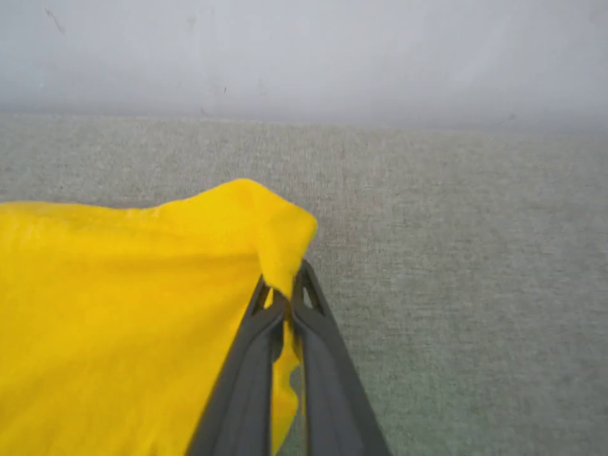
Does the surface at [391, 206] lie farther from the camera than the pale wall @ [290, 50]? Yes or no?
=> no
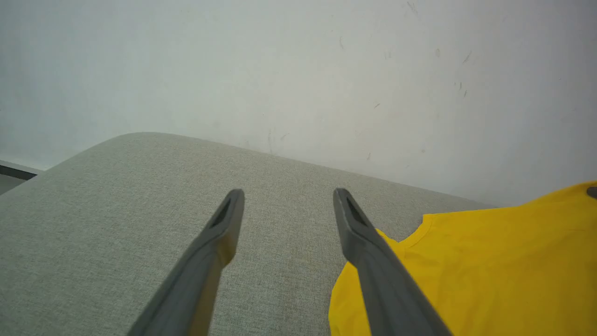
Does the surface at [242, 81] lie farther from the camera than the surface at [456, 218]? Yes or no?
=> yes
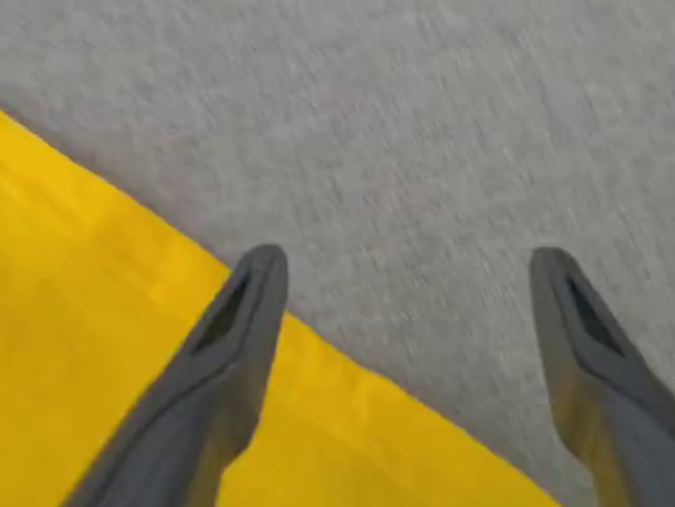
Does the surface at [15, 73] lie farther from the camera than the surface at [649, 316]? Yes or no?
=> yes
